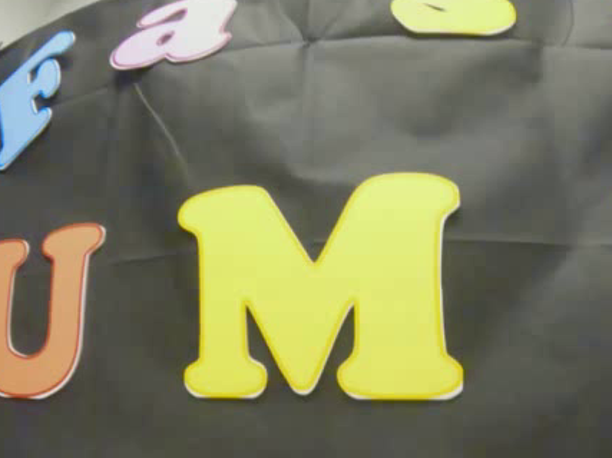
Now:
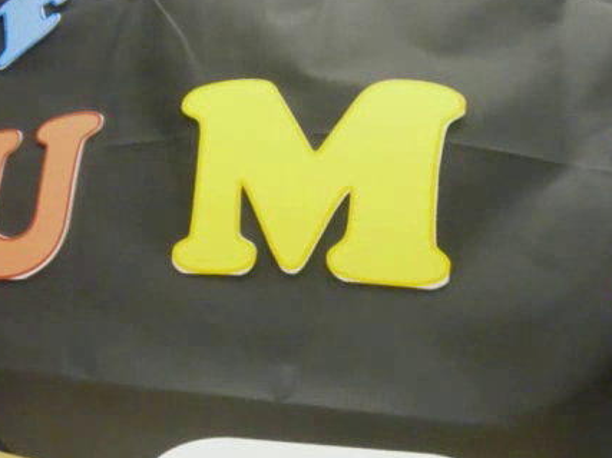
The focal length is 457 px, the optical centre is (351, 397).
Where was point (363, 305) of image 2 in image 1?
[378, 421]
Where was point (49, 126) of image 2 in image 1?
[53, 238]
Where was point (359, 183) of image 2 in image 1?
[361, 294]
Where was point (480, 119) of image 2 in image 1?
[476, 207]
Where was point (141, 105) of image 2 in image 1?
[139, 214]
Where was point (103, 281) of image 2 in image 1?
[120, 402]
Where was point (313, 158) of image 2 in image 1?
[313, 270]
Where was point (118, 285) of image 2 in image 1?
[134, 408]
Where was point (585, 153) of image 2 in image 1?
[587, 229]
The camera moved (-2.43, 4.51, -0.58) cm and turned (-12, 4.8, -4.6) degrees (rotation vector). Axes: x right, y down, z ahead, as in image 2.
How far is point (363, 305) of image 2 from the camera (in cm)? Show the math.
Match in image 1: (378, 421)
Lens distortion: too large to triangulate
Depth by eye ~ 55.3 cm
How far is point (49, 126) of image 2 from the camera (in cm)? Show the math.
Match in image 1: (53, 238)
Lens distortion: too large to triangulate
Depth by eye ~ 46.0 cm
